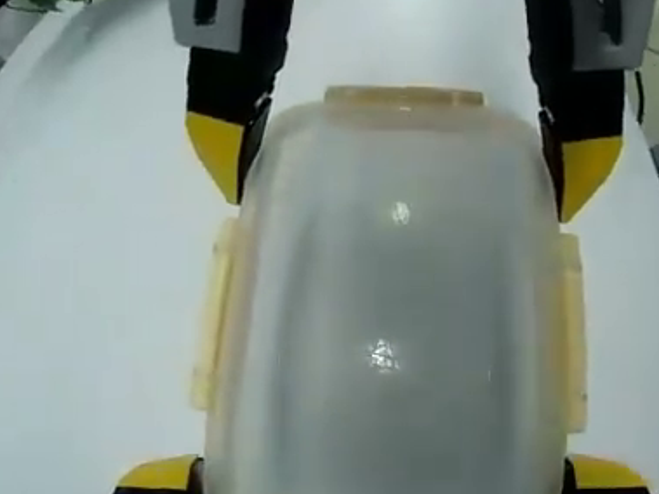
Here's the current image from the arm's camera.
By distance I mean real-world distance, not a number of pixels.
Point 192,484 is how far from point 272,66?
~12.0cm
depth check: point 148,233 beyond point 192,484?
Yes
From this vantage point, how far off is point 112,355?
~19.4cm
